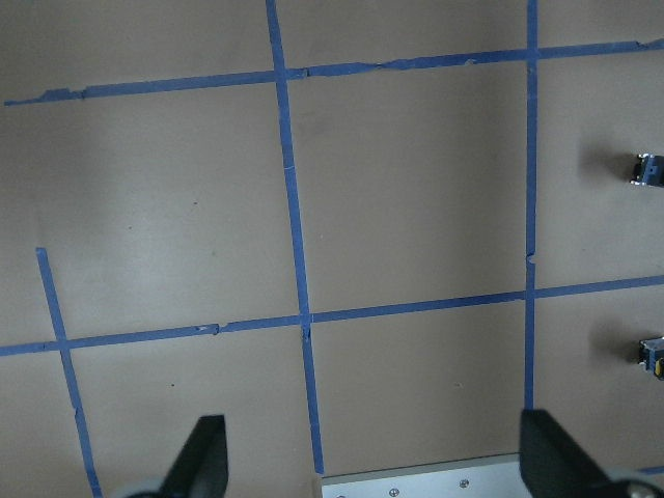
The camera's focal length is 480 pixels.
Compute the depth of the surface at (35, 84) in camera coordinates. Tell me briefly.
The camera is 43.1 centimeters from the surface at (35, 84).

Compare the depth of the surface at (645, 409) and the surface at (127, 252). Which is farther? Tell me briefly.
It would be the surface at (645, 409).

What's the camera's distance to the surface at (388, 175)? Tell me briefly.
The camera is 47.4 centimeters from the surface at (388, 175).

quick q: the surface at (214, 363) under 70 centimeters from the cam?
Yes

